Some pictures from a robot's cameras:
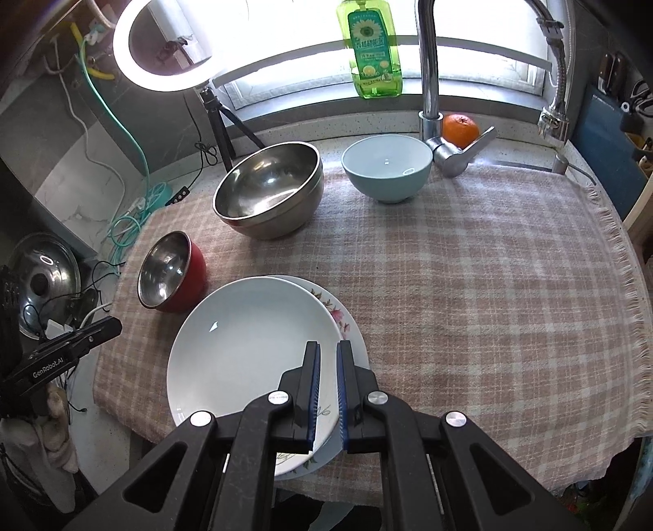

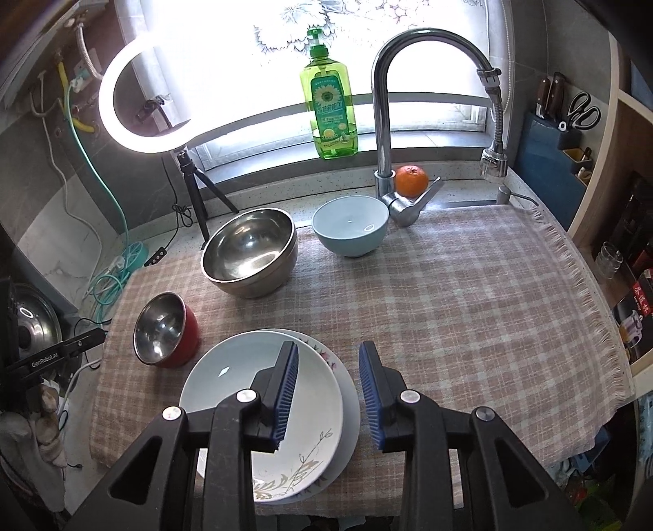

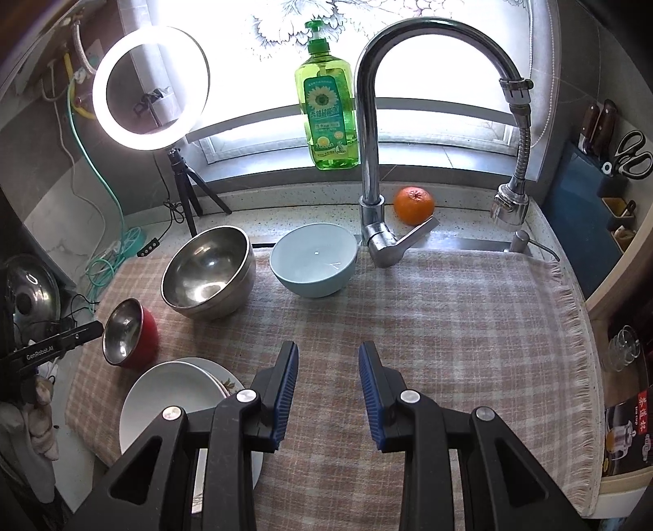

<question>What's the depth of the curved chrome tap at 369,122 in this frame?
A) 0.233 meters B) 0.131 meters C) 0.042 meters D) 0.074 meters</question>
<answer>A</answer>
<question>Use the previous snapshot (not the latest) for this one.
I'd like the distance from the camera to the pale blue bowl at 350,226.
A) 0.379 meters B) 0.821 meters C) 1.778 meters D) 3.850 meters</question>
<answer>A</answer>
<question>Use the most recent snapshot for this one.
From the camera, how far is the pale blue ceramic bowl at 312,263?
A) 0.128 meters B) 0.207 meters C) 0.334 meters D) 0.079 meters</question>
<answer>C</answer>
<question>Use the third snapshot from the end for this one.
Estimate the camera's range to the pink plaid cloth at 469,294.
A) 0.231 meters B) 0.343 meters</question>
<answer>A</answer>
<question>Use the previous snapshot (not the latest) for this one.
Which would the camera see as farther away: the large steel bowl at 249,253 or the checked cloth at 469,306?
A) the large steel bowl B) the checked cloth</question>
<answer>A</answer>
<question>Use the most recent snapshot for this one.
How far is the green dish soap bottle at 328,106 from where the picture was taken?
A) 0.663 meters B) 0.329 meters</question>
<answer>B</answer>
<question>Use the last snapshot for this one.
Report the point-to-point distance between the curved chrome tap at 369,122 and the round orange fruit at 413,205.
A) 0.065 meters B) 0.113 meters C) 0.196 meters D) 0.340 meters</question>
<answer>C</answer>
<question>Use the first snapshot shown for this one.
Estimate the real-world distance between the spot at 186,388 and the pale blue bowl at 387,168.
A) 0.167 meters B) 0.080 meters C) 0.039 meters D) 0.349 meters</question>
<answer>D</answer>
